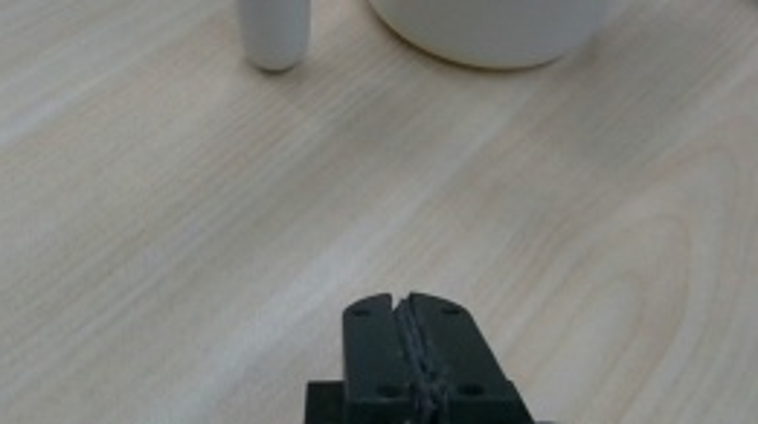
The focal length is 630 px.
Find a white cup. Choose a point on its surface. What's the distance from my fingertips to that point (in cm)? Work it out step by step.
Where the fingertips would meet: pixel (408, 338), depth: about 11.2 cm
White cup: pixel (498, 10), depth: about 15.1 cm
Forward = object depth - fingertip depth = 15.1 - 11.2 = 3.9 cm
Right of the fingertips: about 2.5 cm
Down from the fingertips: about -7.7 cm
Distance = sqrt(forward^2 + right^2 + down^2) = sqrt(3.9^2 + 2.5^2 + (-7.7)^2) = 9.0 cm
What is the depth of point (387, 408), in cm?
7.5
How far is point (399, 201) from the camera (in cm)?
14.4
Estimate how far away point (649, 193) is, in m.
0.152
